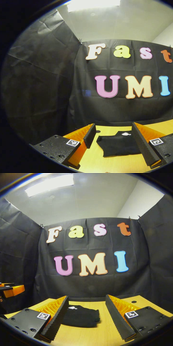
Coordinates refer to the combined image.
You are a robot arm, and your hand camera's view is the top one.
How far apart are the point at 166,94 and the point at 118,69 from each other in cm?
70.0

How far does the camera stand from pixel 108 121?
0.801 m

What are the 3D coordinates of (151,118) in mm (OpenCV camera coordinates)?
(709, 447, 560)

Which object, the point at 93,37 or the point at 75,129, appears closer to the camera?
the point at 75,129

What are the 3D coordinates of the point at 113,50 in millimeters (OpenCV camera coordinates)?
(334, -571, 905)

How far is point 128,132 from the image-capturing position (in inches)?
16.71

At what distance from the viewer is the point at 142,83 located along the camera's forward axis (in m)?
0.679

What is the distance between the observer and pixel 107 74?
0.891 meters

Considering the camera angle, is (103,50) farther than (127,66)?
Yes

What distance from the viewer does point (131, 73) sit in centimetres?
76.0

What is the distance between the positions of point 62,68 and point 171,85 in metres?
1.367

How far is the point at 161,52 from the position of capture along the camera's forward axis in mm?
588

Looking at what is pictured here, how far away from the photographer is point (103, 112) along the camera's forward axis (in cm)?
84.5

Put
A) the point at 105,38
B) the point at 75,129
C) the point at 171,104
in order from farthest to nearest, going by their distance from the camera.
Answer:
1. the point at 105,38
2. the point at 75,129
3. the point at 171,104

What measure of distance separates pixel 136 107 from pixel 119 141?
0.508m

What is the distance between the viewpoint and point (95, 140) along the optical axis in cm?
41.7

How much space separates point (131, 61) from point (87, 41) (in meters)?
0.871
